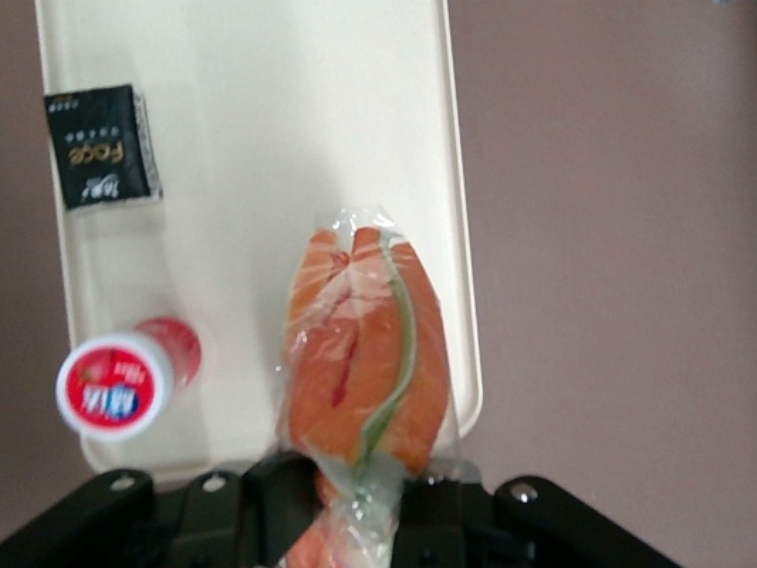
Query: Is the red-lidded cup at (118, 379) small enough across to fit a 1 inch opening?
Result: no
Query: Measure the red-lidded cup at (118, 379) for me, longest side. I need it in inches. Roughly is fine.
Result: approx. 4 inches
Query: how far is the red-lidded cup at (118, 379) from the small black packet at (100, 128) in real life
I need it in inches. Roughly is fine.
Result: approx. 6 inches
